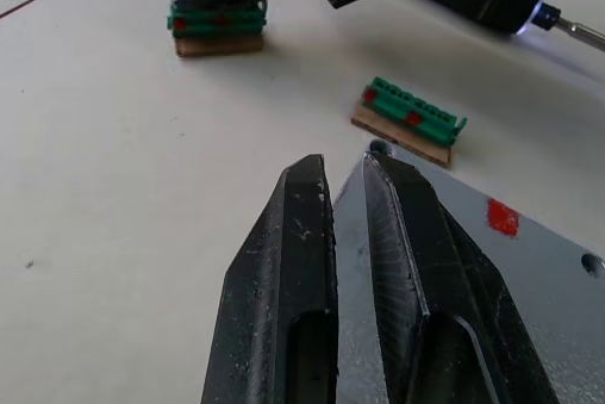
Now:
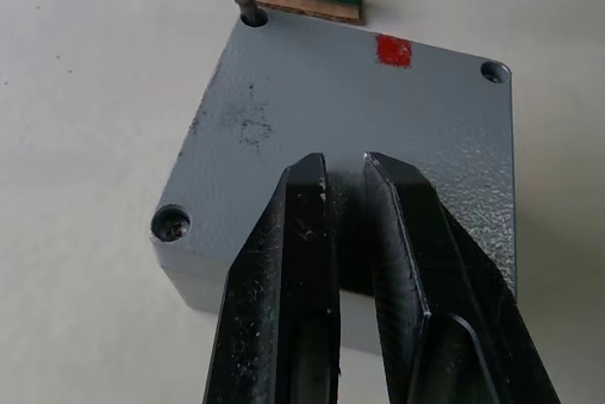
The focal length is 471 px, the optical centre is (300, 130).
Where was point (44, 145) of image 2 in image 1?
[146, 200]
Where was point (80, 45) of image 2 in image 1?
[197, 118]
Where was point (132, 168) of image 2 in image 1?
[217, 245]
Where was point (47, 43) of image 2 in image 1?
[170, 108]
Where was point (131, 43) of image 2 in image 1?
[241, 128]
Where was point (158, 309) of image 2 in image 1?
hidden
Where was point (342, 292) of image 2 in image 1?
on the gripper
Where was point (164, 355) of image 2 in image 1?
out of view
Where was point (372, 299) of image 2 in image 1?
on the gripper
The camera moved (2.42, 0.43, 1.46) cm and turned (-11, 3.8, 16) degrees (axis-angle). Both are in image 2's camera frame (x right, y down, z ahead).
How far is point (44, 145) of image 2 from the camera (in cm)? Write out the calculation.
In image 1: (146, 200)
Lens distortion: small
Without the rotation = (146, 200) rotated by (11, -3.8, -16) degrees = (127, 155)
Parallax in x = 127 − 44 = 83 px
Pixels from centre = 127 − 300 = -173 px
Depth = (focal length × move right − pixels from centre × move ahead) / parallax = (471 × 2.42 − (-173) × 1.46) / 83 = (1139.82 − (-252.58)) / 83 = 1392.4 / 83 = 16.8 cm
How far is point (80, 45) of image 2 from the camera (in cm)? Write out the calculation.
In image 1: (197, 118)
Lens distortion: small
Without the rotation = (197, 118) rotated by (11, -3.8, -16) degrees = (150, 61)
Parallax in x = 150 − 80 = 70 px
Pixels from centre = 150 − 300 = -150 px
Depth = (focal length × move right − pixels from centre × move ahead) / parallax = (471 × 2.42 − (-150) × 1.46) / 70 = (1139.82 − (-219)) / 70 = 1358.82 / 70 = 19.4 cm
